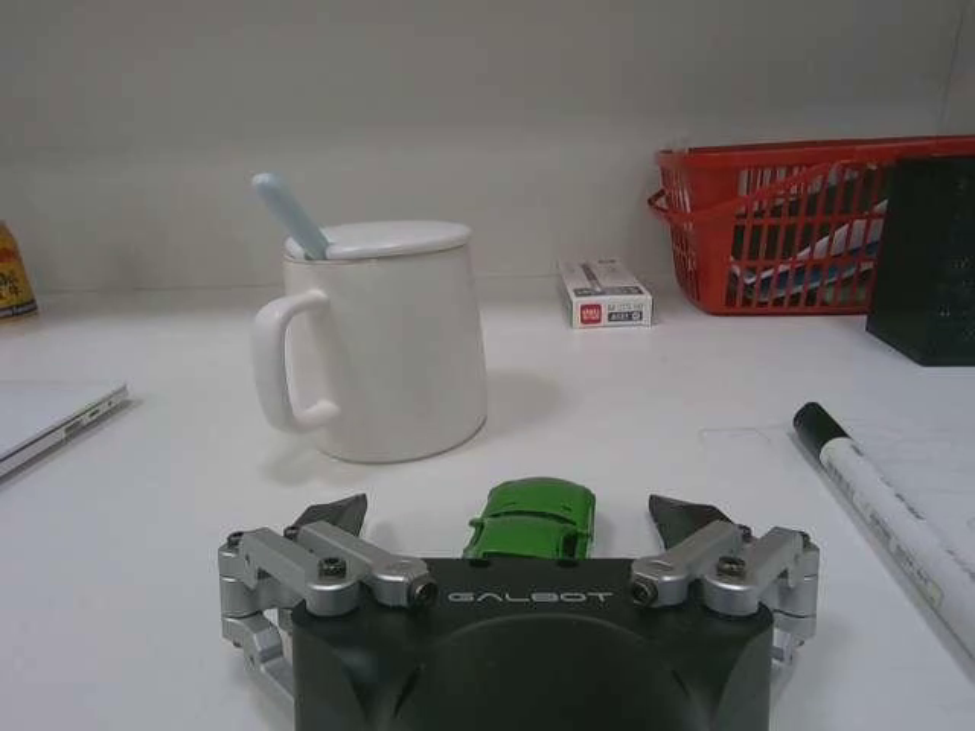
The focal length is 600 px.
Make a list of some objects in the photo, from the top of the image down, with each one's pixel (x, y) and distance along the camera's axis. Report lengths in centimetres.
- red plastic basket: [777, 229], 40.7 cm
- black box: [923, 294], 33.0 cm
- white mug: [372, 351], 24.4 cm
- green toy car: [541, 517], 18.4 cm

